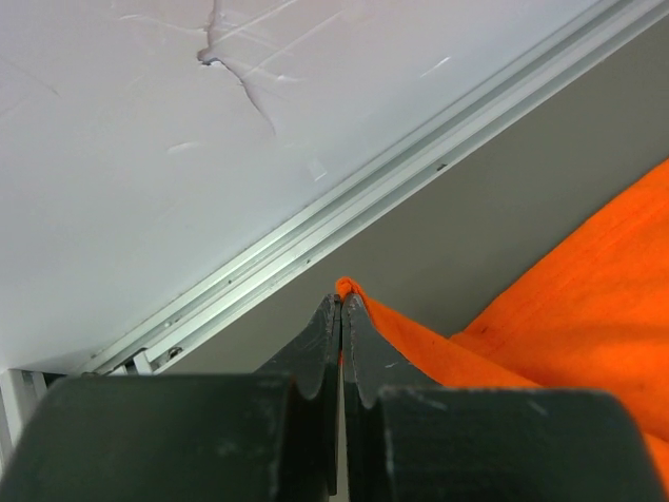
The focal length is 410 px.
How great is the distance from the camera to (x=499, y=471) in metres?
0.03

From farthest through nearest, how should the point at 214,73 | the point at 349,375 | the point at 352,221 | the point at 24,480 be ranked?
the point at 352,221
the point at 214,73
the point at 349,375
the point at 24,480

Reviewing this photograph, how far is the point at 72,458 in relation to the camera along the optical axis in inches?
1.20

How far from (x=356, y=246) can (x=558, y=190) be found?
5.17 inches

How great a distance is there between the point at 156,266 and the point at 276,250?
9.0 centimetres

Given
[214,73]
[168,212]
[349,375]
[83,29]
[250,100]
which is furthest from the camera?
[168,212]

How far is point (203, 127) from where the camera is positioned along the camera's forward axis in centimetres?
24.1

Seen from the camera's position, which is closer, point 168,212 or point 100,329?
point 168,212

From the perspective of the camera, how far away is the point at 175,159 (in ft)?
0.81

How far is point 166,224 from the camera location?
0.924 feet

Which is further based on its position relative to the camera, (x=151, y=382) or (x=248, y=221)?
(x=248, y=221)

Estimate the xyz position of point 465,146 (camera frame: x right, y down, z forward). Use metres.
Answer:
(0.096, -0.077, 0.302)

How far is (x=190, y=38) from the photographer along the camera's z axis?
20.0 centimetres

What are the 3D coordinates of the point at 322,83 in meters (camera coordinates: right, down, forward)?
(-0.007, -0.107, 0.262)

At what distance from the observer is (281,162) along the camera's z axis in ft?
0.97

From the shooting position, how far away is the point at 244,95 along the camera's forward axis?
240 mm

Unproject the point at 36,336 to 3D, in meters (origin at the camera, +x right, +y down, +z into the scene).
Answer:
(-0.217, 0.062, 0.298)

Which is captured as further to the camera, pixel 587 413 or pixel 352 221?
pixel 352 221

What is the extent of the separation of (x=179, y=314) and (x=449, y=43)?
29.2 cm

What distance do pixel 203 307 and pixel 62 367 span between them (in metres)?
0.13

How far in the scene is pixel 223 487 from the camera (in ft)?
0.10

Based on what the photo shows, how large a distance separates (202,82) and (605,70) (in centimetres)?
26.2

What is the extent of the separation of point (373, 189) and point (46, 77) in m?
0.21
